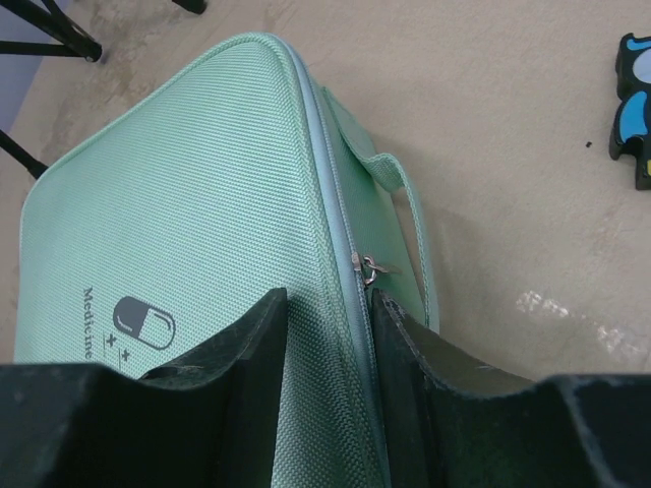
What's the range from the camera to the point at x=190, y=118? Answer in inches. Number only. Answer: 7.4
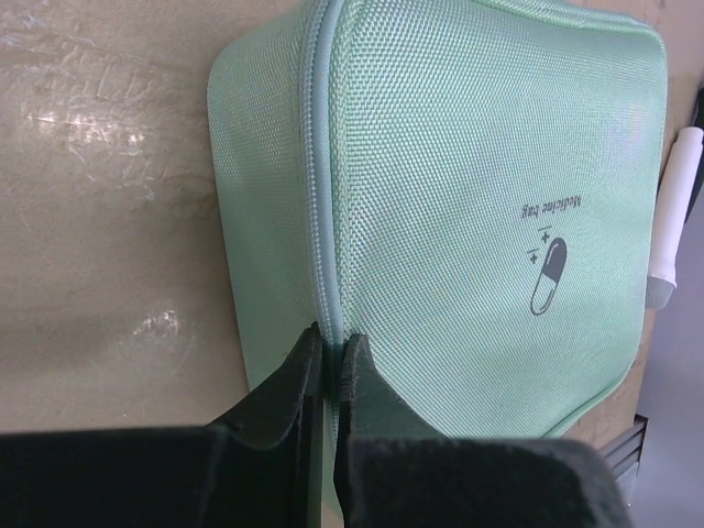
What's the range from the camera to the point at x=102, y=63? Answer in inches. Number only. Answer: 6.2
